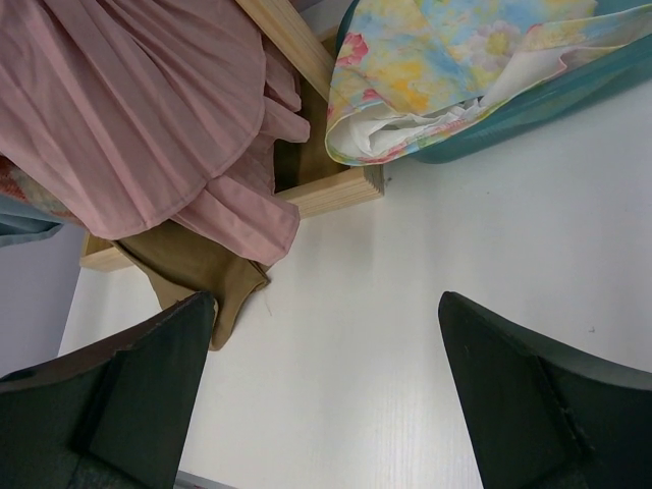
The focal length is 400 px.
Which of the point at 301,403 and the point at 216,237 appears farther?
the point at 301,403

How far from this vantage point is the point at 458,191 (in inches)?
16.15

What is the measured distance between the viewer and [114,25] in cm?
22.3

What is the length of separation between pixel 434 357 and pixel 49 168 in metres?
0.331

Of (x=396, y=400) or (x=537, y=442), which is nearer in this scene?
(x=537, y=442)

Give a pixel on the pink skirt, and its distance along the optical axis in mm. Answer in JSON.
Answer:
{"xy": [144, 112], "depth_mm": 231}

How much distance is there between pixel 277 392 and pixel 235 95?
0.324 metres

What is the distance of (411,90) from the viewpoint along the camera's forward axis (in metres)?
0.357

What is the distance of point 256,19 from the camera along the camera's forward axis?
0.347 metres

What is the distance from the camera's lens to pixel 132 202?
22.7 centimetres

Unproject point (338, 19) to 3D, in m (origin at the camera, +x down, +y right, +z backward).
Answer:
(-0.341, 0.013, -0.589)

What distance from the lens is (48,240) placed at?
31.23 inches

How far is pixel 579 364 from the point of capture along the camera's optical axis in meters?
0.080

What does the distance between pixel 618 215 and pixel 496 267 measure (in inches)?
4.14

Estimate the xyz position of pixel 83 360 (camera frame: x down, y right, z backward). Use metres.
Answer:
(0.024, -0.052, -0.083)

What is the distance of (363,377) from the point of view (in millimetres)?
408

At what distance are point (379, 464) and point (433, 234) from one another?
0.751 feet

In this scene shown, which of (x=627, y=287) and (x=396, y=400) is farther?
(x=396, y=400)
